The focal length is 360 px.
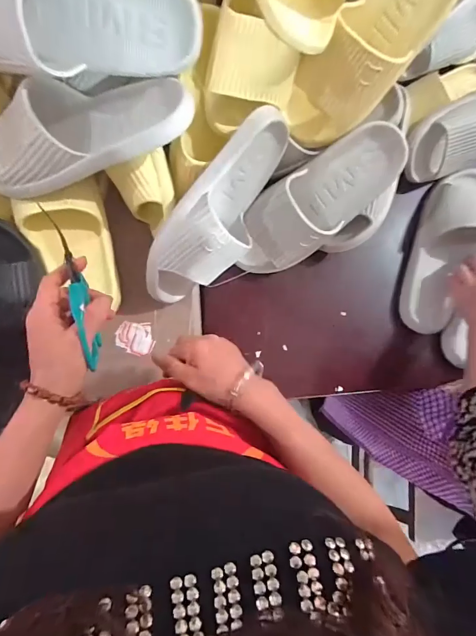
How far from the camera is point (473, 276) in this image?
529mm

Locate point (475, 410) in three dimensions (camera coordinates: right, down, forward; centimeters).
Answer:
(27.5, 10.7, 41.6)

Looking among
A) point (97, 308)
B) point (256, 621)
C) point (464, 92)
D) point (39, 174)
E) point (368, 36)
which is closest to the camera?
point (256, 621)

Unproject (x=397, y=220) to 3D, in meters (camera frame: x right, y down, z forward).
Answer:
(0.270, -0.164, 0.608)

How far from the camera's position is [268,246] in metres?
0.502

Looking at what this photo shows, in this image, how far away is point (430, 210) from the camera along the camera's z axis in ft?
1.932

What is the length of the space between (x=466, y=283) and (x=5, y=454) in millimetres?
601

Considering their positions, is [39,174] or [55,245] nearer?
[39,174]

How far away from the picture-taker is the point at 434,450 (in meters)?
0.543

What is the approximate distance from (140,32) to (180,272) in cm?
25.5

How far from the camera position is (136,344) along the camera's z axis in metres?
0.523

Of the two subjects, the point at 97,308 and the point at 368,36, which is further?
the point at 368,36

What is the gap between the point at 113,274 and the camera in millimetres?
480

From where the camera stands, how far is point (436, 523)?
838 millimetres

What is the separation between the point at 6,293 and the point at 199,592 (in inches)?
15.05

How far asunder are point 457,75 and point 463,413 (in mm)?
544

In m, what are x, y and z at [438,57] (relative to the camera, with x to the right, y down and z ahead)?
(0.292, -0.378, 0.522)

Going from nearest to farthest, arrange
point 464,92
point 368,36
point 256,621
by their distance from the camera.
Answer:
point 256,621, point 368,36, point 464,92

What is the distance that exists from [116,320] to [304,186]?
0.323m

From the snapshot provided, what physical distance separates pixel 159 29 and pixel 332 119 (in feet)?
0.743

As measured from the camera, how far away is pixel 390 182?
488 mm

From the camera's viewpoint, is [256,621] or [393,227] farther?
[393,227]

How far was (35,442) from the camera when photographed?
31.5 cm
